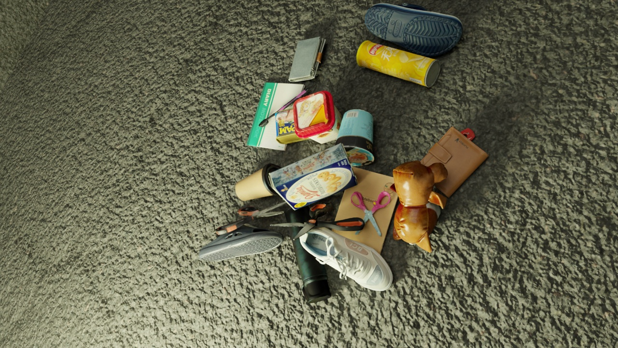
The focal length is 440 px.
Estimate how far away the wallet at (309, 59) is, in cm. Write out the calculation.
Opposite edges: (312, 37), (302, 81)
Physical size across the view: about 13.3 cm
Size in pixels = sqrt((312 - 302)^2 + (81 - 37)^2) = 45 px
Distance = focal length * physical size / size in pixels = 440 * 13.3 / 45 = 130.0 cm
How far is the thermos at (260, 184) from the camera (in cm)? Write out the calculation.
Opposite edges: (236, 195), (280, 167)
Physical size across the view: about 14.6 cm
Size in pixels = sqrt((280 - 236)^2 + (195 - 167)^2) = 52 px
Distance = focal length * physical size / size in pixels = 440 * 14.6 / 52 = 123.5 cm
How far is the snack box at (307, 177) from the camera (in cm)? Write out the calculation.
Opposite edges: (275, 192), (349, 161)
Physical size across the view: about 19.1 cm
Size in pixels = sqrt((349 - 275)^2 + (192 - 161)^2) = 80 px
Distance = focal length * physical size / size in pixels = 440 * 19.1 / 80 = 105.0 cm
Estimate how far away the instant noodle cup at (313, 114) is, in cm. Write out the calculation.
Opposite edges: (321, 90), (321, 143)
Physical size across the view: about 14.1 cm
Size in pixels = 143 - 90 = 53 px
Distance = focal length * physical size / size in pixels = 440 * 14.1 / 53 = 117.1 cm
